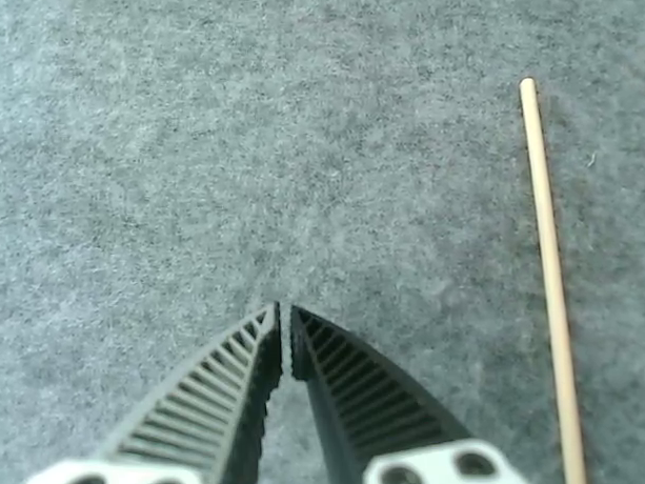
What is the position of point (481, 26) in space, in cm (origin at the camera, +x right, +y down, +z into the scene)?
(6.9, -9.4, 20.8)

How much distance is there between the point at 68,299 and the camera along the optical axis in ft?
0.57

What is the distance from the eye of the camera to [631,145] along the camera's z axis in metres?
0.19

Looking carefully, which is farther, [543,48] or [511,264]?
[543,48]

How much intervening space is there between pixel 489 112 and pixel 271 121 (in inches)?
3.49

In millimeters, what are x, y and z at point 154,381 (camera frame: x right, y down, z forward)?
(-58, 48, 165)

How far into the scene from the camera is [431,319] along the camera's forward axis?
0.550ft

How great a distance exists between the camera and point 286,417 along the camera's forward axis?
0.16 m

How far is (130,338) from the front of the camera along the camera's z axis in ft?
0.56

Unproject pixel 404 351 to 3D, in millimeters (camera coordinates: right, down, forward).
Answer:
(28, 38, 164)

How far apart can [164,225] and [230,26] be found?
97 mm

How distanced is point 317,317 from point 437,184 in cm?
8.4

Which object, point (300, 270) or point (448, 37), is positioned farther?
point (448, 37)

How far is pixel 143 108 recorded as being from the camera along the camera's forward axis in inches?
7.88

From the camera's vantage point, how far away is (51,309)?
17.4cm

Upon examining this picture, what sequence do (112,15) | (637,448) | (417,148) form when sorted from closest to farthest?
(637,448) < (417,148) < (112,15)

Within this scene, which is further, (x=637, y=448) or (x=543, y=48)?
(x=543, y=48)

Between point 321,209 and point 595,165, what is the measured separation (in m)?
0.11

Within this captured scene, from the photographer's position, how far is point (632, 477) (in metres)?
0.15

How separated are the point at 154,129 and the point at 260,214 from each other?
0.06 meters

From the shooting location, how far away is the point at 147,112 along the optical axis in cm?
19.9

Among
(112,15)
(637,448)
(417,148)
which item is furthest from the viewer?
(112,15)

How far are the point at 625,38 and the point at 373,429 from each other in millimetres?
207
